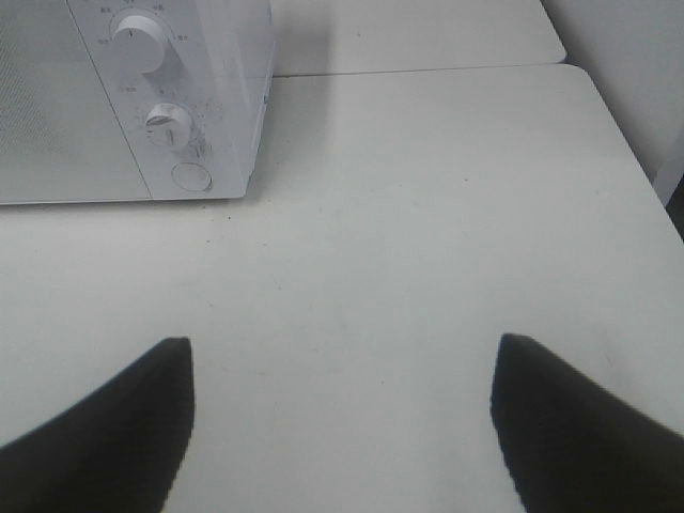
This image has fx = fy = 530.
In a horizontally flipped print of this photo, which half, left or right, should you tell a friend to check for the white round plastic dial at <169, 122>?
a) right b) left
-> a
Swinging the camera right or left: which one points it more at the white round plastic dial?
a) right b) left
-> b
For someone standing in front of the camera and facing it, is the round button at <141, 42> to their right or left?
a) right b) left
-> a
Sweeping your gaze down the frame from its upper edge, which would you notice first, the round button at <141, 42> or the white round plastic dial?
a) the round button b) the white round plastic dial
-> a
